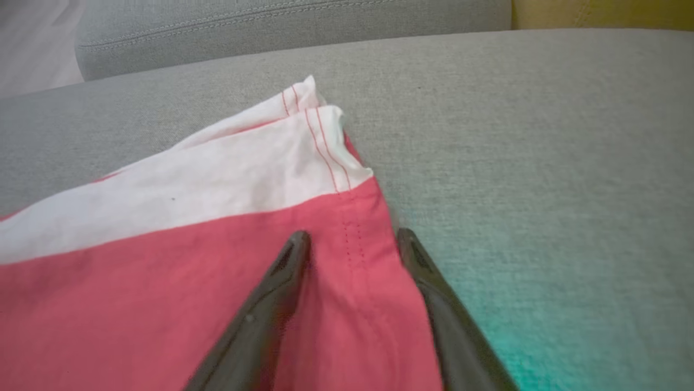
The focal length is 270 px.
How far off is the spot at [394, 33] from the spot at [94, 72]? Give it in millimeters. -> 385 millimeters
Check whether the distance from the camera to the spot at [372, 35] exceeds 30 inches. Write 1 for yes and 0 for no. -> 0
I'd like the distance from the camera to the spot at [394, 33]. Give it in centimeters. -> 28.4 centimeters
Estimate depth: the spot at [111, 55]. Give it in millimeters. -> 319 millimeters
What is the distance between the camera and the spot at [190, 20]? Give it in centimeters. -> 29.3 centimeters
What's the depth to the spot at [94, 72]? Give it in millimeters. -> 334 millimeters
